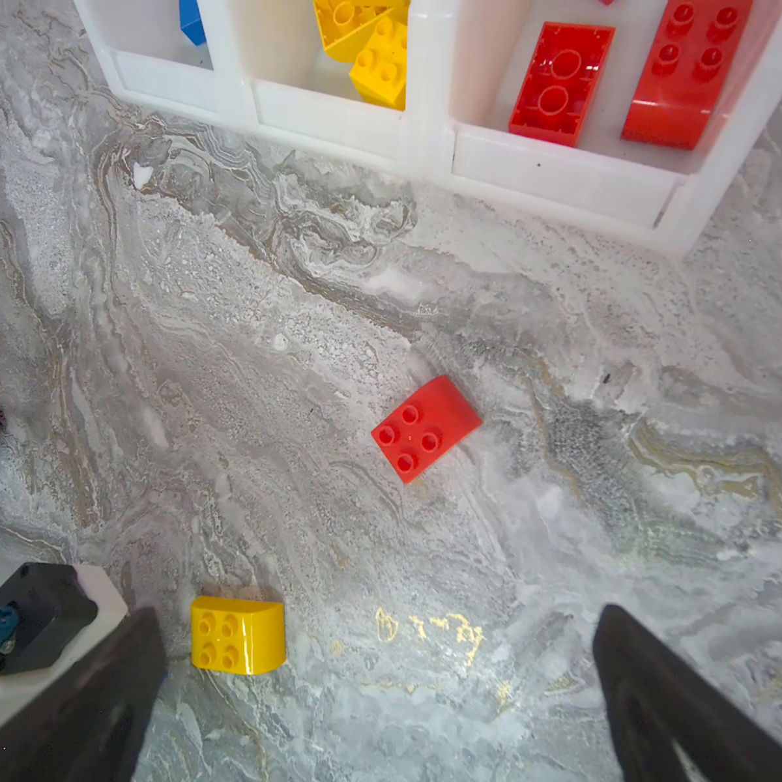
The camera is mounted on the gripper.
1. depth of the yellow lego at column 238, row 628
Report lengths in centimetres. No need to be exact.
25 centimetres
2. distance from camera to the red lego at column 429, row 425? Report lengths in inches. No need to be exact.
9 inches
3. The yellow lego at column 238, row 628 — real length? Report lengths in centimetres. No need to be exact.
6 centimetres
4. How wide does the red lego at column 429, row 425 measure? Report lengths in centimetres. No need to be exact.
3 centimetres
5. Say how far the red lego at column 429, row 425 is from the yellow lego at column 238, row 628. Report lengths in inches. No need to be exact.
6 inches
